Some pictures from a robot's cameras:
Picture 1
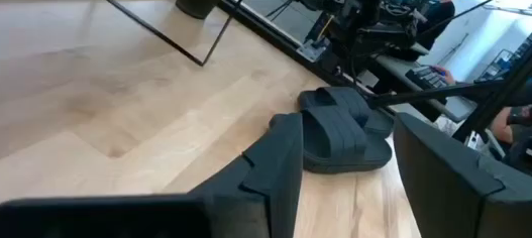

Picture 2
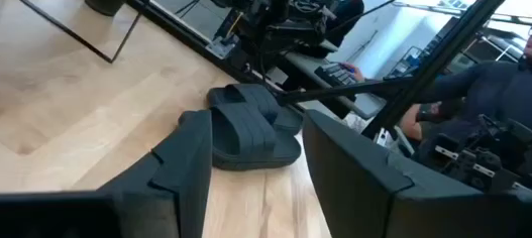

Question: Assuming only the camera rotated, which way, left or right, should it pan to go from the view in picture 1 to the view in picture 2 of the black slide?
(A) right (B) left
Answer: (A)

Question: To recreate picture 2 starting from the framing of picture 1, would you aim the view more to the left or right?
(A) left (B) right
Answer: (B)

